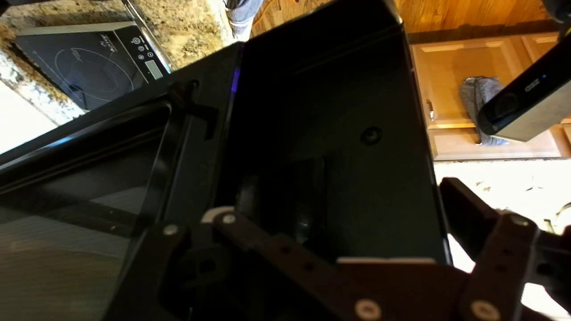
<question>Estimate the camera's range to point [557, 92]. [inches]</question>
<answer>8.3</answer>
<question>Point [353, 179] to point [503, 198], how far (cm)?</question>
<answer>172.5</answer>
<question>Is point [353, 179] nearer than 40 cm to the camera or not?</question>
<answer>Yep</answer>
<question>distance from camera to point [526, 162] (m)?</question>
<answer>1.349</answer>
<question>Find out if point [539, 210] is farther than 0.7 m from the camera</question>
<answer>Yep</answer>
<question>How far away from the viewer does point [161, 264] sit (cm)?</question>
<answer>9.1</answer>
